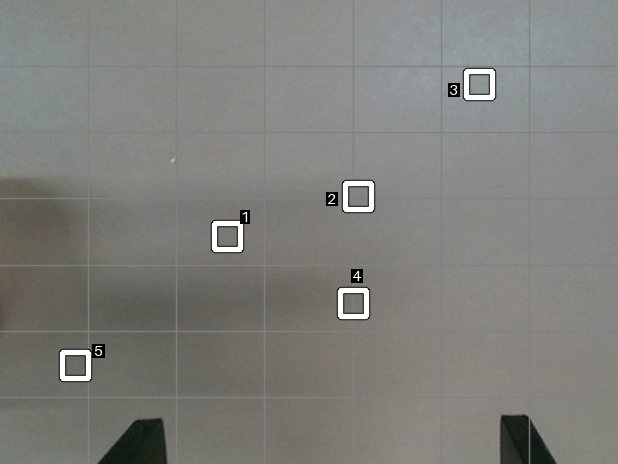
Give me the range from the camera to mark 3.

About 21.5 in.

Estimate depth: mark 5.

About 26.3 in.

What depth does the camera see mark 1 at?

About 24.1 in.

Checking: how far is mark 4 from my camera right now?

About 24.1 in.

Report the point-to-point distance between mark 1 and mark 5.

About 9.2 in.

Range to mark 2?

About 23.1 in.

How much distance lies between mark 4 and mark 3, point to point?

About 10.3 in.

